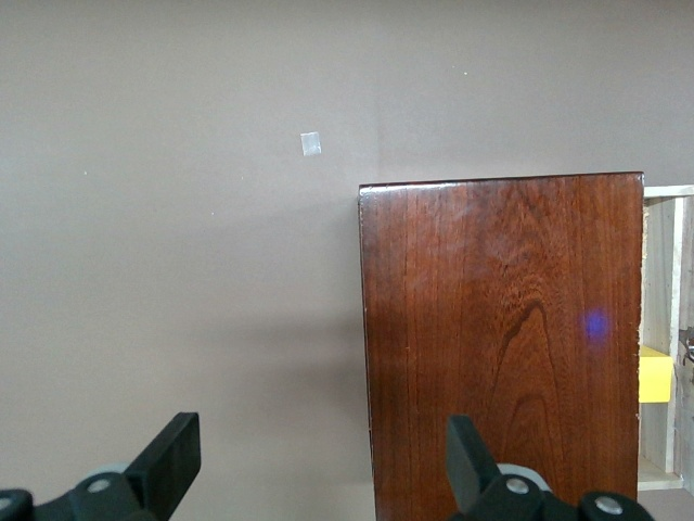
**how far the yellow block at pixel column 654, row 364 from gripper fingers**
0.423 metres

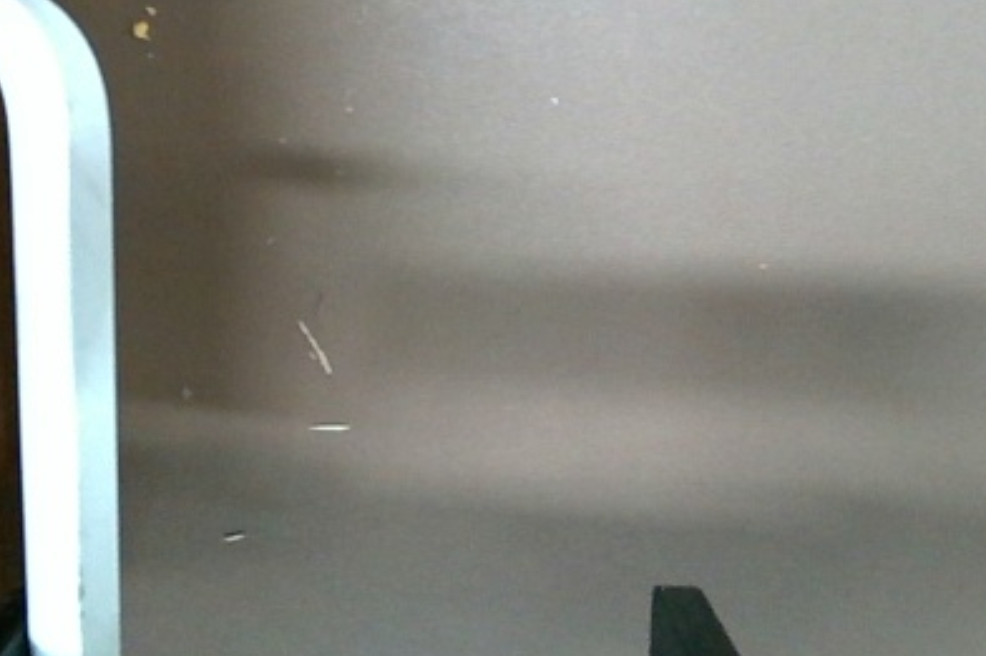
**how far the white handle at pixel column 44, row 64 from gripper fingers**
0.102 metres

